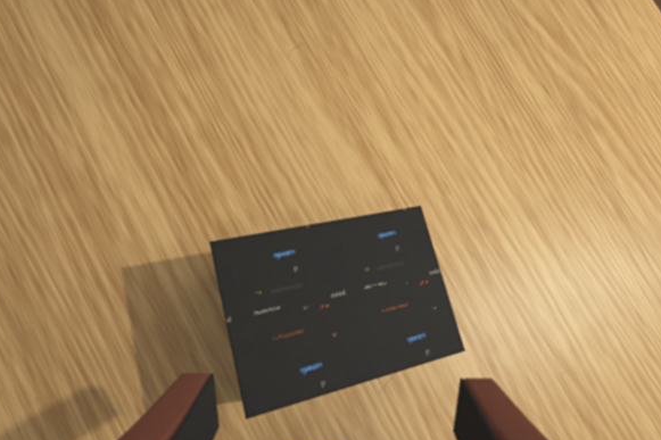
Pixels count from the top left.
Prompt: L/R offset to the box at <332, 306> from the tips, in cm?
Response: Left: 0.2 centimeters.

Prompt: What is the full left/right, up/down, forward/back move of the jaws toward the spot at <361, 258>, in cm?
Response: Right: 1.3 centimeters, up: 1.2 centimeters and forward: 10.4 centimeters.

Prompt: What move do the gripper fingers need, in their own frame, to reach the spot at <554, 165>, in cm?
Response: Right: 19.9 centimeters, up: 5.8 centimeters and forward: 26.1 centimeters.

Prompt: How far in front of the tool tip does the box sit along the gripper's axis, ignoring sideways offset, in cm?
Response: 8.7 centimeters.

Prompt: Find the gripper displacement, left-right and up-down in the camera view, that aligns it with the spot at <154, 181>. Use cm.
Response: Left: 12.4 centimeters and up: 5.0 centimeters.

